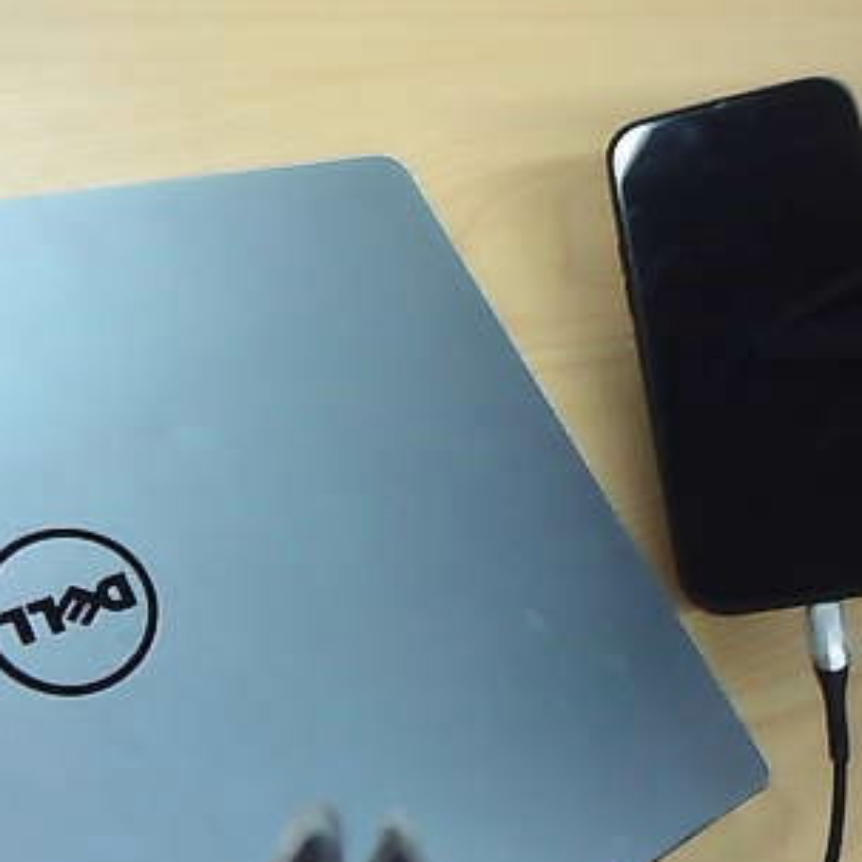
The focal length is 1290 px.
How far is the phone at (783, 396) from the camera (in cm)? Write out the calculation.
Real size ≈ 15.9 cm
Edge pixels: (716, 99), (829, 599)
Size in pixels = √((829 - 716)² + (599 - 99)²) = 513 px
Distance from the camera = focal length × real size / size in pixels = 1290 × 15.9 / 513 = 40.0 cm
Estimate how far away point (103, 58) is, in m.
0.421
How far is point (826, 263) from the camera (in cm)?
39.0
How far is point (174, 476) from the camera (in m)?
0.323
